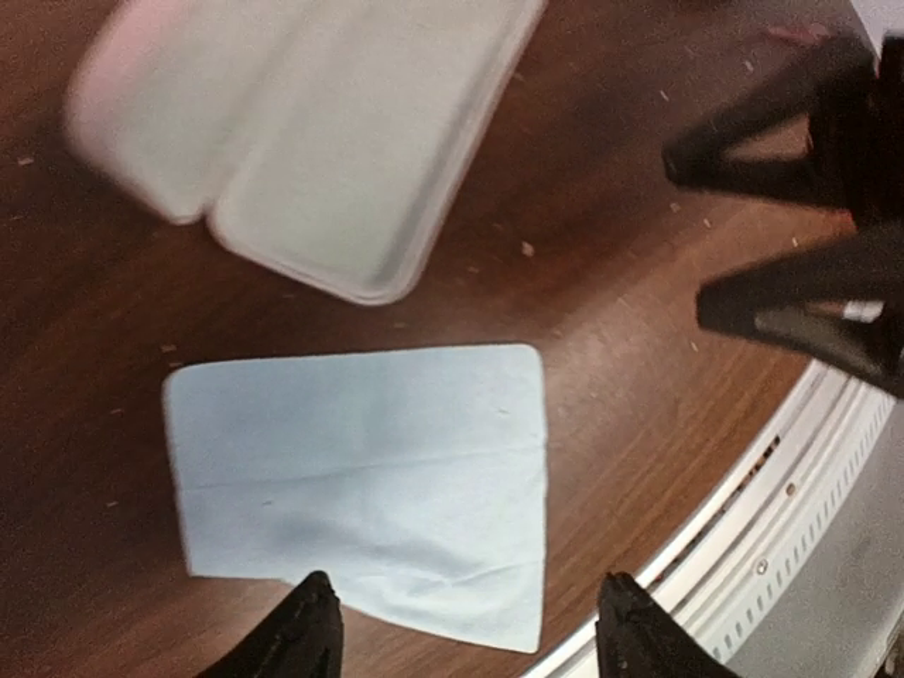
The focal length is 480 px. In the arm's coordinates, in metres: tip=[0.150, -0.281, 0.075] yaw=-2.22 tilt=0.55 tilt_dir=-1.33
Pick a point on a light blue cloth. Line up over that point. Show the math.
Light blue cloth: pixel (387, 472)
Where the gripper would land: (395, 501)
Gap right in the picture ≈ -0.003 m
Gap up in the picture ≈ 0.010 m
Picture right, in the arm's axes = (cos(yaw), sin(yaw)) = (cos(-2.22), sin(-2.22)) = (-0.605, -0.797)
Picture up, in the arm's axes = (-sin(yaw), cos(yaw)) = (0.797, -0.605)
Move = gap right × picture right + gap up × picture up = -0.003 × (-0.605, -0.797) + 0.010 × (0.797, -0.605) = (0.010, -0.004) m
Goal = tip + move = (0.150, -0.281) + (0.010, -0.004) = (0.160, -0.285) m
Length of the move = √(0.010² + (-0.004)²) = 0.011 m
Lined up before the move (within 0.02 m)? 0.011 < 0.02, so yes
